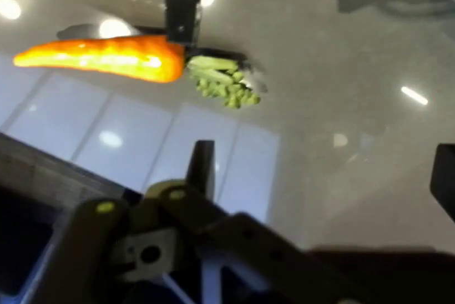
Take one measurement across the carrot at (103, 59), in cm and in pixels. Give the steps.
Actual size ≈ 14.1 cm
Edge pixels: (13, 59), (184, 59)
Size in the image = 184 − 13 = 171 px
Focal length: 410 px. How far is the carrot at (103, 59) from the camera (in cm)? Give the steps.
Distance = focal length × actual size / size in the image = 410 × 14.1 / 171 = 33.8 cm
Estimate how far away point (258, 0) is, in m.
0.321
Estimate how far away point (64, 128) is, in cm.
50.2
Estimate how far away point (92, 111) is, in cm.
46.7
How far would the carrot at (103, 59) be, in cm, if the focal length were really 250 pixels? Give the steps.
Distance = focal length × actual size / size in the image = 250 × 14.1 / 171 = 20.6 cm
